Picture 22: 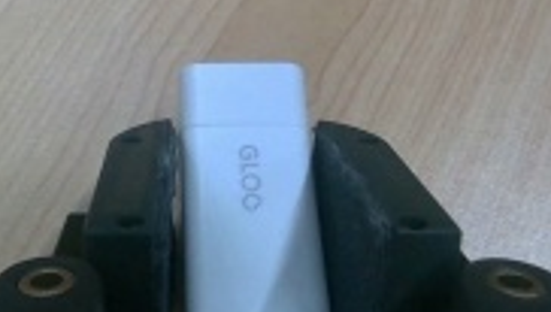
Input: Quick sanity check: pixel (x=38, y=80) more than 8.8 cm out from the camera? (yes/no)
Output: yes
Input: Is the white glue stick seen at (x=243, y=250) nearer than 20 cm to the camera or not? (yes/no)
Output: yes
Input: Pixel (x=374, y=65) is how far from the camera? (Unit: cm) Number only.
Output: 13.1
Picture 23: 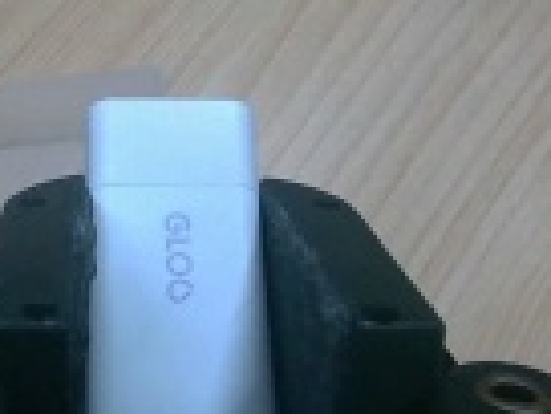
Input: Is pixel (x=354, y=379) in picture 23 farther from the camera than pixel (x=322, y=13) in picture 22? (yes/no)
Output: no
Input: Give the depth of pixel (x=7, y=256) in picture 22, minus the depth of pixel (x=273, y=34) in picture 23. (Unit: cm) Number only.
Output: -13.3
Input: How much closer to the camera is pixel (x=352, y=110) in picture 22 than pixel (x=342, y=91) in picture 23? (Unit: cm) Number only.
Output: 9.9
